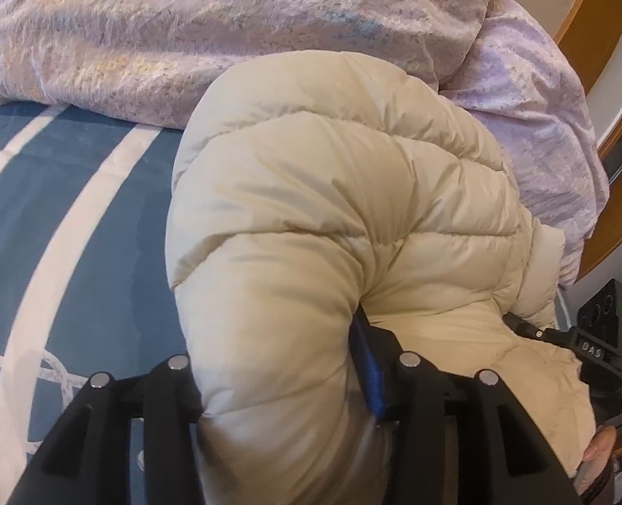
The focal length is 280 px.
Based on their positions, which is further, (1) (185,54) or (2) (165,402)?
(1) (185,54)

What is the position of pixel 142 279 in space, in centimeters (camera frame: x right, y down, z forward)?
(-9.6, 1.7, 13.7)

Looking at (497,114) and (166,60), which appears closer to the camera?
(166,60)

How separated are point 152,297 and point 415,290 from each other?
0.461ft

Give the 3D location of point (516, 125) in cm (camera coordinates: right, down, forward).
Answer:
(26.1, -15.4, 24.9)

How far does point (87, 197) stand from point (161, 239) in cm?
6.9

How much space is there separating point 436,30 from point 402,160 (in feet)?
0.69

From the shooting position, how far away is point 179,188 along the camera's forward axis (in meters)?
0.10

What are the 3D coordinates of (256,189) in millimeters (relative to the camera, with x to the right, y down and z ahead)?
(-17, -20, 86)

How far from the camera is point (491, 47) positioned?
0.21 meters

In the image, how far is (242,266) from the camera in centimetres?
7.9

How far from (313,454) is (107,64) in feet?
1.00

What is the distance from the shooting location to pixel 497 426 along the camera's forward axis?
51 millimetres

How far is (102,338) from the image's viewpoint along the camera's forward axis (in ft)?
0.36

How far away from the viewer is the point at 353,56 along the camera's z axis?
4.57 inches

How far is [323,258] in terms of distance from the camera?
0.09 meters

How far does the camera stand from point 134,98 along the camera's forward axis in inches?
6.95

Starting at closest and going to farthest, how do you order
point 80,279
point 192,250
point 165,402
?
point 165,402, point 192,250, point 80,279

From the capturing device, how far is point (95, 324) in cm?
11.1

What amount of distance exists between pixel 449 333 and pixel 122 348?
167 mm

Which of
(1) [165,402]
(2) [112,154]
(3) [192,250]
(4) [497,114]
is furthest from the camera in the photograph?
(4) [497,114]

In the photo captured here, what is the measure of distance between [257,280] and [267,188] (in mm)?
30

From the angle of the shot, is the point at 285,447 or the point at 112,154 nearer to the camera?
the point at 285,447
